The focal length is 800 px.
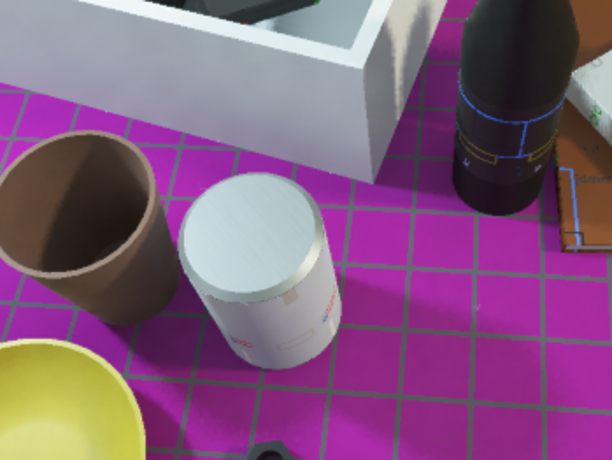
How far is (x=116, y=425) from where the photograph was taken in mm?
463

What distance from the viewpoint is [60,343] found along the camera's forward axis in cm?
47.2

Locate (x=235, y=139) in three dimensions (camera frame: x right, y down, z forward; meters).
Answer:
(-0.047, -0.062, 0.551)

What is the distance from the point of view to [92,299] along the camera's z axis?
0.449 metres

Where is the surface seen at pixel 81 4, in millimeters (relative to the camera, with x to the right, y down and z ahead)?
(-131, -133, 478)

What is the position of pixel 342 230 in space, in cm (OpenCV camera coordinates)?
(2.5, 0.1, 51.9)

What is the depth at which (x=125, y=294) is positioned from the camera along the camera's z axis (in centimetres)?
45.5

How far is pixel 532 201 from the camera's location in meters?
0.508

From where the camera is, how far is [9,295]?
527 millimetres

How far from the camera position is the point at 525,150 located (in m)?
0.443

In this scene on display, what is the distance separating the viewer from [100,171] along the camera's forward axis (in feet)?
1.565

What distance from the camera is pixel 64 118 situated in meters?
0.590
